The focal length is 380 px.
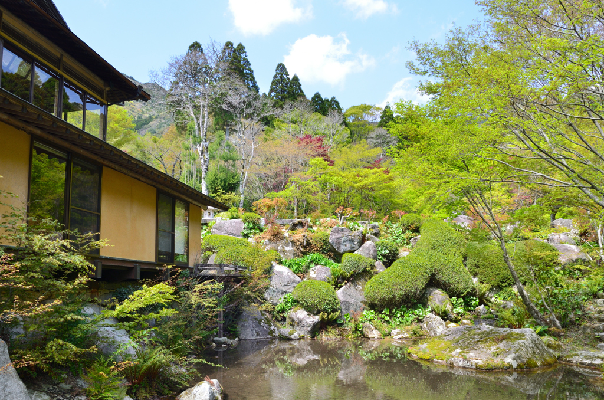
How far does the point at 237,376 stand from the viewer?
8.41 m

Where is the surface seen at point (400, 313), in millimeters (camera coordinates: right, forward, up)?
(3885, 14797, -4465)

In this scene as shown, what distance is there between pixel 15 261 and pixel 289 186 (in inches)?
799

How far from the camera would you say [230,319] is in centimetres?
1363

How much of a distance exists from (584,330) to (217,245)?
42.3 ft

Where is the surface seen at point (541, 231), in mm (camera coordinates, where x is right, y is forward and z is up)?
(11381, 17906, -1502)

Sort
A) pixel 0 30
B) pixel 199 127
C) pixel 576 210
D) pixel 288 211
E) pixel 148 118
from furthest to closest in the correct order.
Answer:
pixel 148 118, pixel 199 127, pixel 288 211, pixel 576 210, pixel 0 30

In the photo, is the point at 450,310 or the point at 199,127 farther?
the point at 199,127

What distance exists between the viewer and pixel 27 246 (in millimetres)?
5371

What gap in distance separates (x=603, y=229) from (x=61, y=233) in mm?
16902

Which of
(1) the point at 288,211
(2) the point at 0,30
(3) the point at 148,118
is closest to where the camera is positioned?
(2) the point at 0,30

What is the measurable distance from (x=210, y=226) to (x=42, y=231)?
14.7 metres

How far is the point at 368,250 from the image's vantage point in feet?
57.4

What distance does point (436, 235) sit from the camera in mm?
16234

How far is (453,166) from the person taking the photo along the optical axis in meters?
11.7

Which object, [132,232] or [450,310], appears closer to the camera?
[132,232]

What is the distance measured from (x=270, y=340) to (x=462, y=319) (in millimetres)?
7329

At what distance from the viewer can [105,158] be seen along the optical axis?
8023mm

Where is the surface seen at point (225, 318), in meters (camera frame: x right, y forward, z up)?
(-2.74, 13.48, -4.24)

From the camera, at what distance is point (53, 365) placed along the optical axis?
554 centimetres

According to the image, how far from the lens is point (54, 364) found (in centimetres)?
554

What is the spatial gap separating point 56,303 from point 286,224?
15537 mm

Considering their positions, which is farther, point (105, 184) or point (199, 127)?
point (199, 127)
